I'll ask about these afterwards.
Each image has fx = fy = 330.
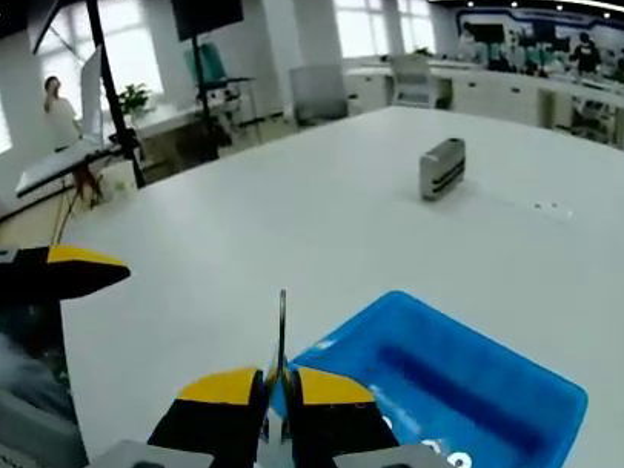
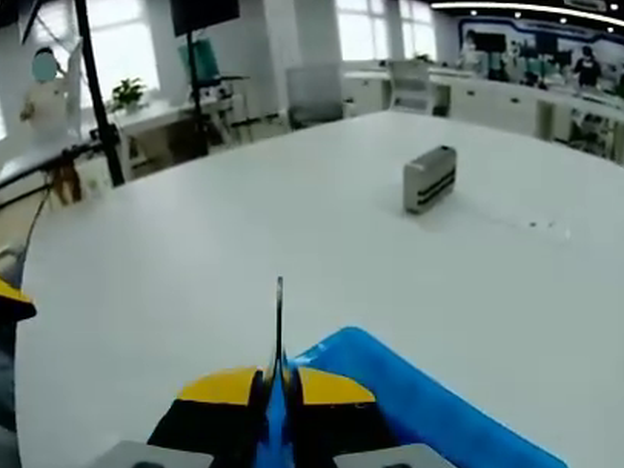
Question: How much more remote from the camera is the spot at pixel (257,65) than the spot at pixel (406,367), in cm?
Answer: about 394 centimetres

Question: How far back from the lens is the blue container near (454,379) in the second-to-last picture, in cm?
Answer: about 20 centimetres

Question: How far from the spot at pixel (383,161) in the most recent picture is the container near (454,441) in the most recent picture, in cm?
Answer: about 54 centimetres

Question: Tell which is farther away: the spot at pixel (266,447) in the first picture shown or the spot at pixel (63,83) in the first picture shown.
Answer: the spot at pixel (63,83) in the first picture shown

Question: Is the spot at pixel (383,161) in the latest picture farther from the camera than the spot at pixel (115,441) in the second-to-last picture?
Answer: yes

